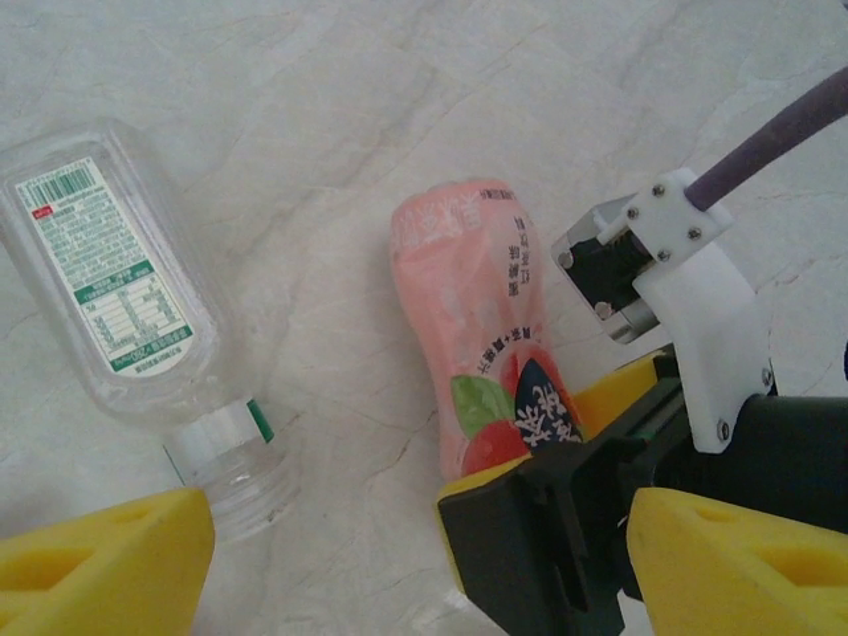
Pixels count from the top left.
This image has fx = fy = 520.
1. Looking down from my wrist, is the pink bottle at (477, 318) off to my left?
no
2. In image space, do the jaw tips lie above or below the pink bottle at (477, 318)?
below
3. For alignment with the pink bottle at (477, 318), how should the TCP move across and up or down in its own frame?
right 2.4 cm; down 2.0 cm
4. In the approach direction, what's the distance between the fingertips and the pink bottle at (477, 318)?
12.2 cm
